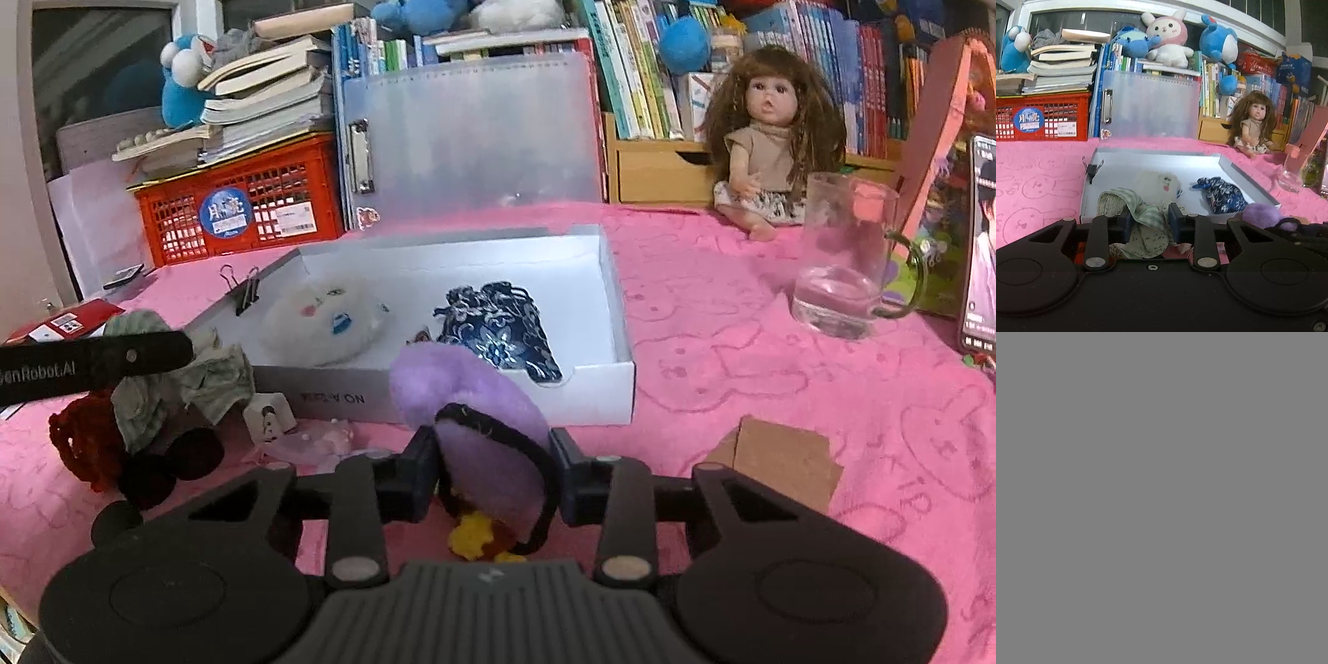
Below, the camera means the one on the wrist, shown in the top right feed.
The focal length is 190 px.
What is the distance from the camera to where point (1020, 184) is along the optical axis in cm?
26.8

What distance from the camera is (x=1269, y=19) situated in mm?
797

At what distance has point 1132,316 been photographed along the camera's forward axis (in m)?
0.037

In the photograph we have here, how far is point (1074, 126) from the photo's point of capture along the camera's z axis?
0.506m

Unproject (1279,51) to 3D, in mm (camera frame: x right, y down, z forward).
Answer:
(690, -652, 798)

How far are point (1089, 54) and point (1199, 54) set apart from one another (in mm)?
385

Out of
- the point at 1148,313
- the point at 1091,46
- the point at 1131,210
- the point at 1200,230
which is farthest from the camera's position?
the point at 1091,46

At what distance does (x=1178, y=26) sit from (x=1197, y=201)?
0.638 m

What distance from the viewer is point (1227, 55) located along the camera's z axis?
25.20 inches

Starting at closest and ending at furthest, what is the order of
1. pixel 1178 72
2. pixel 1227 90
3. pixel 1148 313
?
pixel 1148 313 → pixel 1178 72 → pixel 1227 90

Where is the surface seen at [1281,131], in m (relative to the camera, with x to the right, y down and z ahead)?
(0.578, -0.162, 0.778)

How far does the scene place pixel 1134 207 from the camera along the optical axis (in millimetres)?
134

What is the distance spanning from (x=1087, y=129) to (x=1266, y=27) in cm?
104.2

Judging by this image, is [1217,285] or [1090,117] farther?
[1090,117]

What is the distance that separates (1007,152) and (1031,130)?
11.8 centimetres

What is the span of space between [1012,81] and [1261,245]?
0.634 metres

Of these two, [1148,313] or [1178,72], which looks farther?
[1178,72]

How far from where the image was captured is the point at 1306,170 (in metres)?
0.434

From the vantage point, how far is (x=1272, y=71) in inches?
28.80

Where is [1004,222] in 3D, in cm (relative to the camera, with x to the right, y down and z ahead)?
(-20.9, 7.9, 18.3)

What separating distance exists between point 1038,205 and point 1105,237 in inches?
8.87

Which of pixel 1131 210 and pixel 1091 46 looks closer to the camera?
pixel 1131 210

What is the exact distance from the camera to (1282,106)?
30.28 inches
